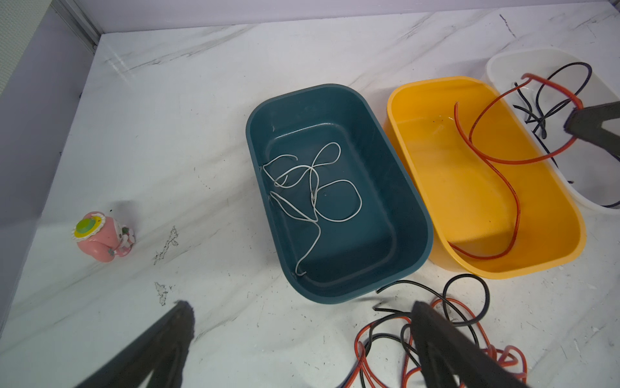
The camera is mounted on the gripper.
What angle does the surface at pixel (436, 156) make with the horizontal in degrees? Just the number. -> 2
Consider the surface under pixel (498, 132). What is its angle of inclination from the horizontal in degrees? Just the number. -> 85
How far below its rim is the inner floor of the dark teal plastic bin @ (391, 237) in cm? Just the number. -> 6.2
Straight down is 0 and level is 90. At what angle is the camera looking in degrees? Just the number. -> 22
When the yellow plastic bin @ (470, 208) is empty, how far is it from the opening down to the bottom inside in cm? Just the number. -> 6.3
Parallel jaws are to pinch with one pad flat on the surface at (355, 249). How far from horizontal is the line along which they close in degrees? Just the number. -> 89
